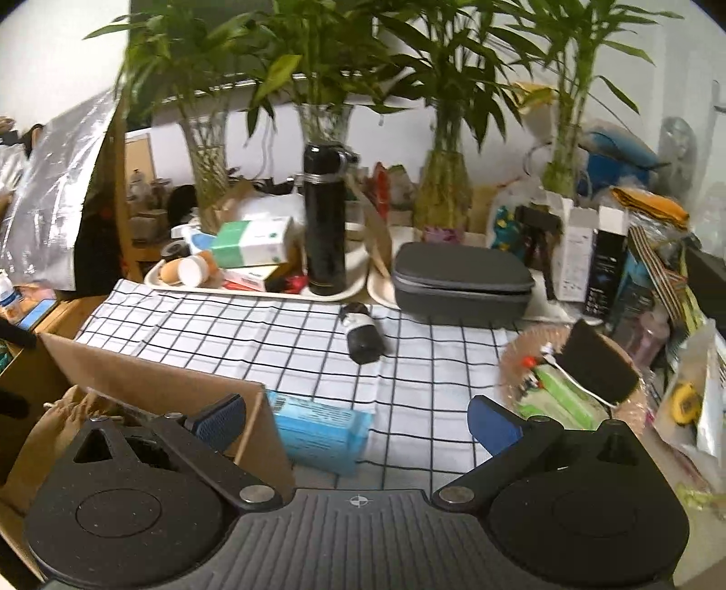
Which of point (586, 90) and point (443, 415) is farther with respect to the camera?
point (586, 90)

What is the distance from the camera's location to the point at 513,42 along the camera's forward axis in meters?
0.413

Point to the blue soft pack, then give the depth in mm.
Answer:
(317,430), 337 mm

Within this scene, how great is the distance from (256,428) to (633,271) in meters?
0.518

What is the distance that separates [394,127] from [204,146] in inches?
24.53

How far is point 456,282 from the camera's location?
1.430 feet

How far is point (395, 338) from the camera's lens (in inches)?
18.56

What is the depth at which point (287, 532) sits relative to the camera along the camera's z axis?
0.155ft

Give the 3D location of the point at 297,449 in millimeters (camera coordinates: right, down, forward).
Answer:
(-60, 133, 320)

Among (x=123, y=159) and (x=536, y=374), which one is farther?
(x=123, y=159)

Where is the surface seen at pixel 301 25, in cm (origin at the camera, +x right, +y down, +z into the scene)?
(-8.9, -46.2, 38.9)

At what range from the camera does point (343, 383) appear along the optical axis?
407 mm

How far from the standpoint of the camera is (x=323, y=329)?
48.9 centimetres

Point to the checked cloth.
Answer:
(282, 336)

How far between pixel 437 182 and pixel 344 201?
20.8cm

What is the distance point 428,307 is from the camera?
0.465 metres

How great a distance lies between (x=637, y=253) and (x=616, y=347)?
0.144 metres

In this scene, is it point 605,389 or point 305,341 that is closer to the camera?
point 605,389

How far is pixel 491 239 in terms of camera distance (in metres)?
0.614
